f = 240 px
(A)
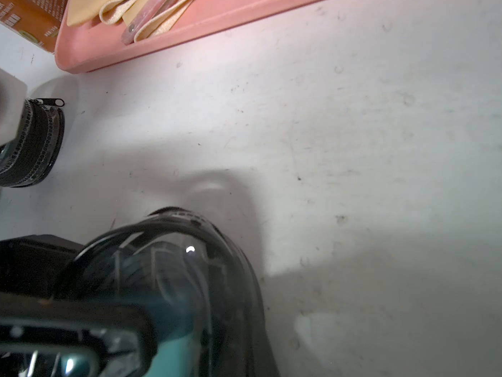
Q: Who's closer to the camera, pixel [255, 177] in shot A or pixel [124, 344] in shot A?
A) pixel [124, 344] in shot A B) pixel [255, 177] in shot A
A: A
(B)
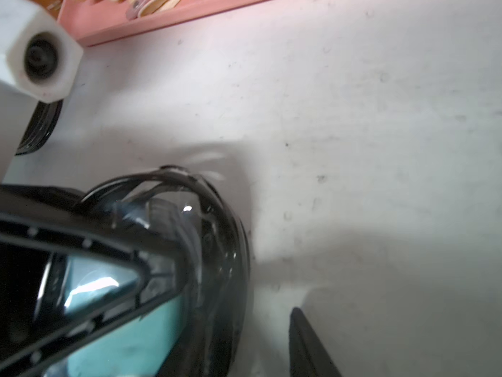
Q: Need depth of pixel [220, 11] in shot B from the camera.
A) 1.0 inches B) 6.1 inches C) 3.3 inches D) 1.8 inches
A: B
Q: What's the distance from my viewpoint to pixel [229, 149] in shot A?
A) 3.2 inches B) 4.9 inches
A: B
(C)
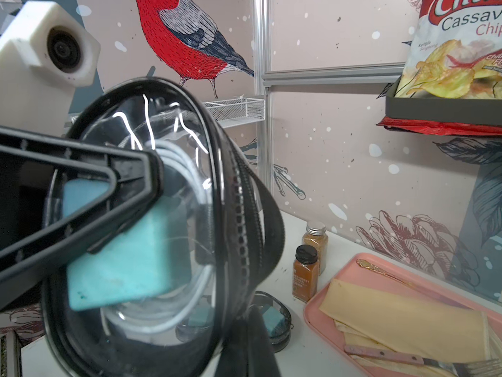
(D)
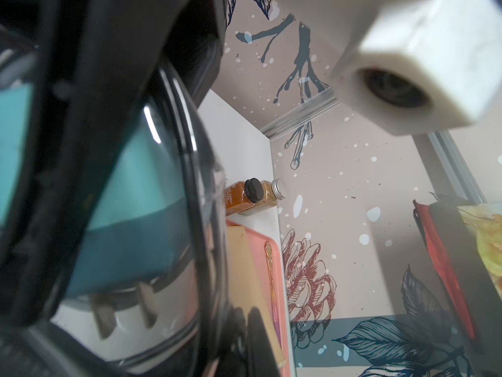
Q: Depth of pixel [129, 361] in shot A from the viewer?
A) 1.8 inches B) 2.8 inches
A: B
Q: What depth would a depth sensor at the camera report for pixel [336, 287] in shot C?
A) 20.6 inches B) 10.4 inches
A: A
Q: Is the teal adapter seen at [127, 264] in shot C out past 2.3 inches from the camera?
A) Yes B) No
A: A
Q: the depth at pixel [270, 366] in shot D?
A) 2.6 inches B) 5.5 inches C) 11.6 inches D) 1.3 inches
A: A
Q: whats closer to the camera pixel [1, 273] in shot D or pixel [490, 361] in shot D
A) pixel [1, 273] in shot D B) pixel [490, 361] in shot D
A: A
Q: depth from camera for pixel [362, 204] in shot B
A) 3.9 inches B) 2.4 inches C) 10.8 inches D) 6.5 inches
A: A
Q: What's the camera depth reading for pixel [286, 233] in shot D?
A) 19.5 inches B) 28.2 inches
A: B
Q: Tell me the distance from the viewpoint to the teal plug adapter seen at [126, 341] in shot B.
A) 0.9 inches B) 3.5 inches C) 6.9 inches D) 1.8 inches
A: B
